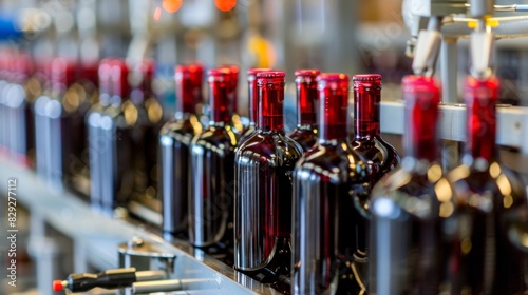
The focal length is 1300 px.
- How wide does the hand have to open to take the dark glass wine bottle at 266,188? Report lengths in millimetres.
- About 69 mm across.
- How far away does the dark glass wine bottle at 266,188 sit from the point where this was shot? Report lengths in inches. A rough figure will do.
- I'd say 64 in.
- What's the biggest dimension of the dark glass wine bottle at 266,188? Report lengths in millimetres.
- It comes to about 263 mm.
